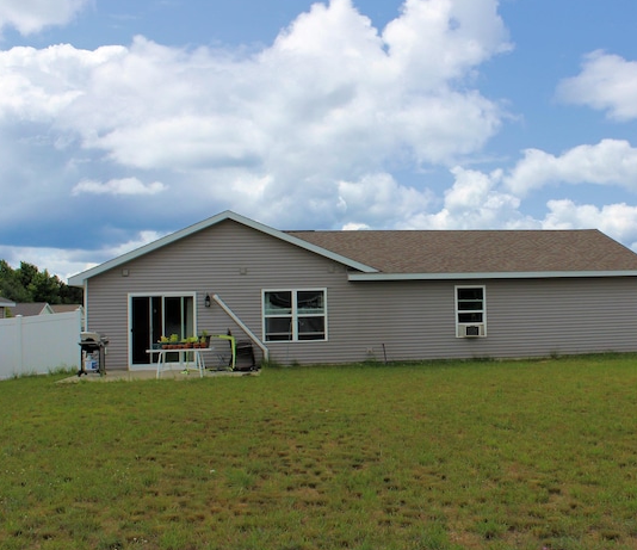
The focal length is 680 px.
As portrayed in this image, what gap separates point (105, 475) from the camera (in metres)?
6.41

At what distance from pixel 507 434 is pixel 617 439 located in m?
1.17

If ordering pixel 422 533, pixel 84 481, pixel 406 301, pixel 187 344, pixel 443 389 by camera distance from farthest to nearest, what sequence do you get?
pixel 406 301, pixel 187 344, pixel 443 389, pixel 84 481, pixel 422 533

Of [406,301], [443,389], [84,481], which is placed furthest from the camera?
[406,301]

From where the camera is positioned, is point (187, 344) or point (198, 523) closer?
point (198, 523)

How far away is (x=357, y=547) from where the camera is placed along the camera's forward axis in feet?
15.0

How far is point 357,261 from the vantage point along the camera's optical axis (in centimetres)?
1731

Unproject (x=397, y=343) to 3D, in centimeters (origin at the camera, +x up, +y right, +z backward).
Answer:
(-177, 206, -1757)

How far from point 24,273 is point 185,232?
60957 millimetres

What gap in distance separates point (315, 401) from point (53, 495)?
17.2ft

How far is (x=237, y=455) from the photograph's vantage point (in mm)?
7171

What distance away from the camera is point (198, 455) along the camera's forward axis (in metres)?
7.19

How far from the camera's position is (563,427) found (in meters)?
8.13

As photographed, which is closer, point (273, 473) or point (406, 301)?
point (273, 473)

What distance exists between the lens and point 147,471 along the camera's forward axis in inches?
258

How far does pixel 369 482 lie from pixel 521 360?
486 inches

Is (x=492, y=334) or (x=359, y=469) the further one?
(x=492, y=334)

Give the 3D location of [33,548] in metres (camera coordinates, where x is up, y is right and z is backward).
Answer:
(-1.85, -1.93, -4.64)

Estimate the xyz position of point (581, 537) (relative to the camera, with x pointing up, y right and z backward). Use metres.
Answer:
(-1.81, 1.81, -4.67)

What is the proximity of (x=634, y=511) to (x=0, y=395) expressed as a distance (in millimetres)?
10618

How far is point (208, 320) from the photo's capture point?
663 inches

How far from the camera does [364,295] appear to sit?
57.4ft

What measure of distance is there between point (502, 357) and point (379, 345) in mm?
3355
